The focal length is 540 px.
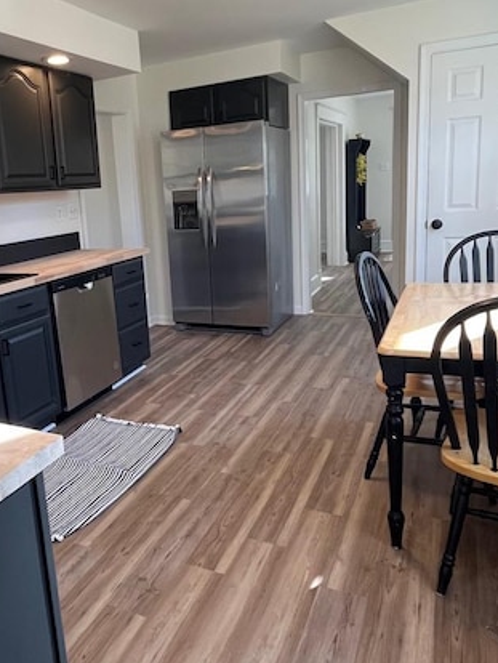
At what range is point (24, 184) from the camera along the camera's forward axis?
117 inches

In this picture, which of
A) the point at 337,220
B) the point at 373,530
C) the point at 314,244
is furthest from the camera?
the point at 337,220

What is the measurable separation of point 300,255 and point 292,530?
3.38m

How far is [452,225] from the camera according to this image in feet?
13.1

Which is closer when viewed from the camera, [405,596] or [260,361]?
[405,596]

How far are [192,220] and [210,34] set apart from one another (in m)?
1.46

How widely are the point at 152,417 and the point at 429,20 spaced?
3.16 meters

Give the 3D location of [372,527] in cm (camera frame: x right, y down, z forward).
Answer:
(44, 73, 222)

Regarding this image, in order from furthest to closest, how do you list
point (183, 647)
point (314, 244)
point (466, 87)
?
point (314, 244)
point (466, 87)
point (183, 647)

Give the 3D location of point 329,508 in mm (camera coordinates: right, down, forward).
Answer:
(297, 706, 2335)

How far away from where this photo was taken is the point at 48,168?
10.3 ft

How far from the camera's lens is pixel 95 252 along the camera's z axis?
376cm

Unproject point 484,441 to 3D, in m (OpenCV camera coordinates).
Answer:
(0.73, 0.34, 1.92)

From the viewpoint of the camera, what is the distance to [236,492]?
2438mm

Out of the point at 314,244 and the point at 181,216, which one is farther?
the point at 314,244

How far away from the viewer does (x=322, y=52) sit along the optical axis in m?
4.65

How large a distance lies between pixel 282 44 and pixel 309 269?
2.08 metres

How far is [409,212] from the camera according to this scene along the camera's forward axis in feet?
13.3

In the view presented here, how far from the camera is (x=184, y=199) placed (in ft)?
15.1

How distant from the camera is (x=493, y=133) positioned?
3.77m

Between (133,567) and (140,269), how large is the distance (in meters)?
2.28

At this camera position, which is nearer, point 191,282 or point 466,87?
point 466,87

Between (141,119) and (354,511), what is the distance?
393 cm
